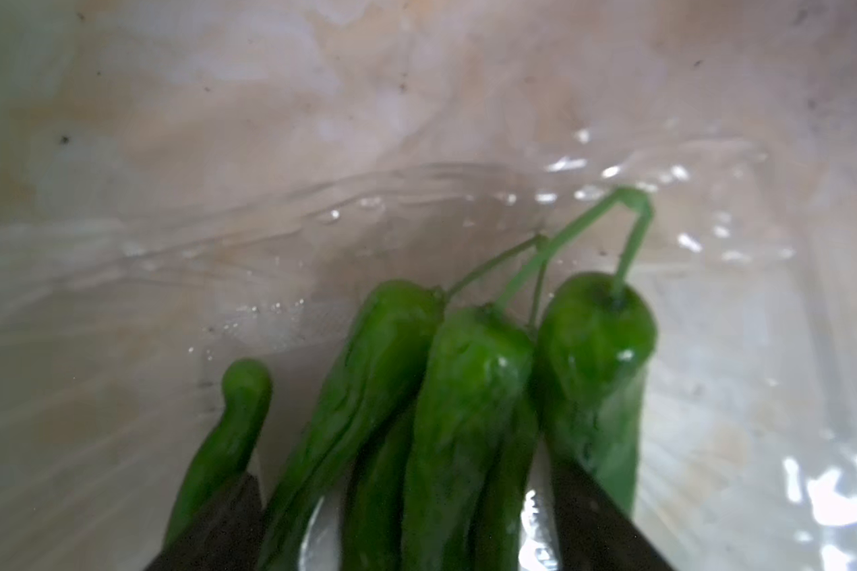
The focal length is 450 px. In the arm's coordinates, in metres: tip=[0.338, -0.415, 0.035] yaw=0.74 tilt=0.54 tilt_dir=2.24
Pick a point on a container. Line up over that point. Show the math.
Container: pixel (71, 332)
Spot straight below the gripper: (401, 495)
Gap right in the picture ≈ -0.082 m
Gap up in the picture ≈ 0.030 m
Picture right, in the arm's axes = (cos(yaw), sin(yaw)) = (cos(0.74), sin(0.74)) = (0.738, 0.674)
Picture up, in the arm's axes = (-sin(yaw), cos(yaw)) = (-0.674, 0.738)
Move = gap right × picture right + gap up × picture up = -0.082 × (0.738, 0.674) + 0.030 × (-0.674, 0.738) = (-0.081, -0.033) m
Target = tip + move = (0.338, -0.415) + (-0.081, -0.033) = (0.257, -0.448) m
Length of the move = √((-0.081)² + (-0.033)²) = 0.087 m
Lined up before moving (within 0.02 m)? 0.087 ≥ 0.02, so no
